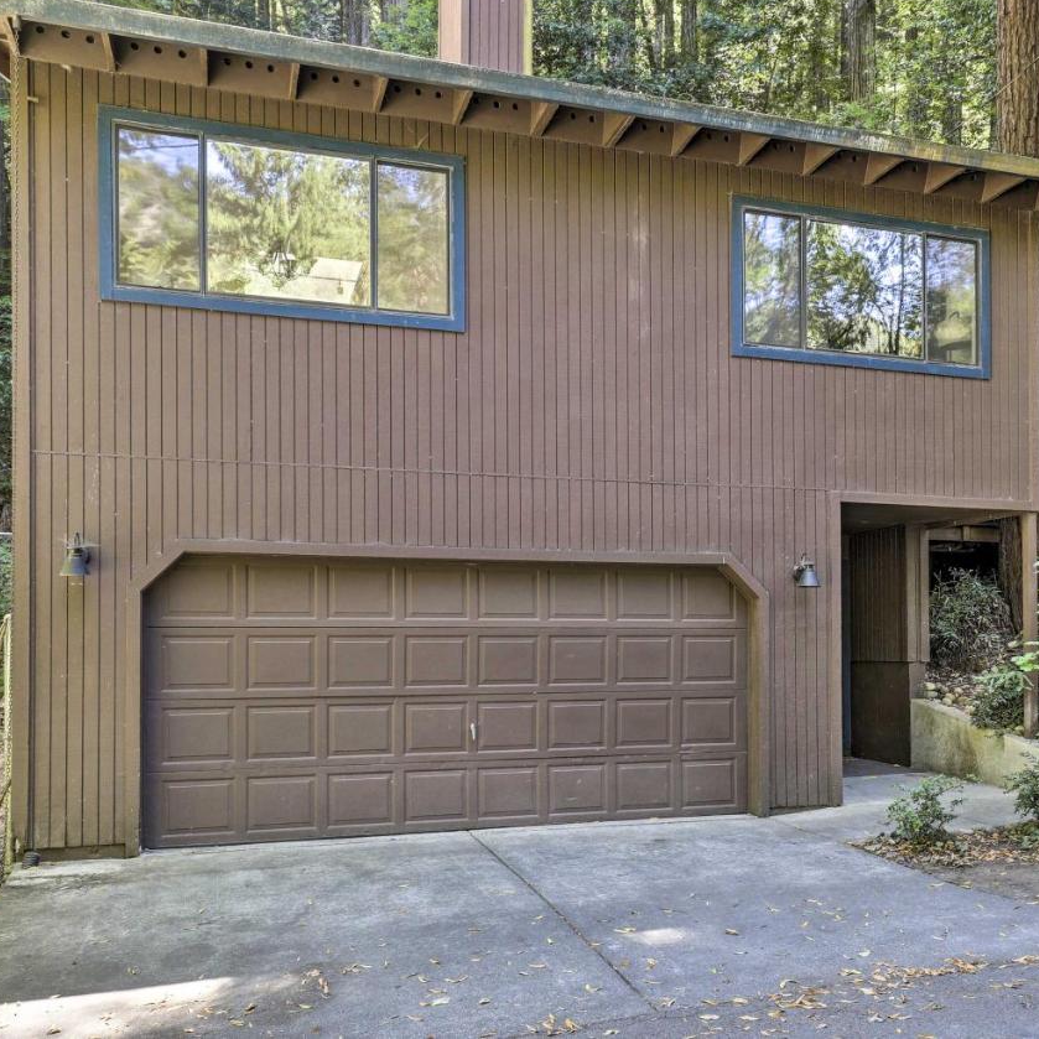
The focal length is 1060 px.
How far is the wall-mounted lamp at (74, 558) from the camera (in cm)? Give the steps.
Opposite edges: (79, 533), (71, 579)
True size ~ 28.6 cm
Size in pixels = sqrt((79 - 71)**2 + (579 - 533)**2) = 47 px
Depth = focal length * true size / size in pixels = 1060 * 28.6 / 47 = 645.0 cm
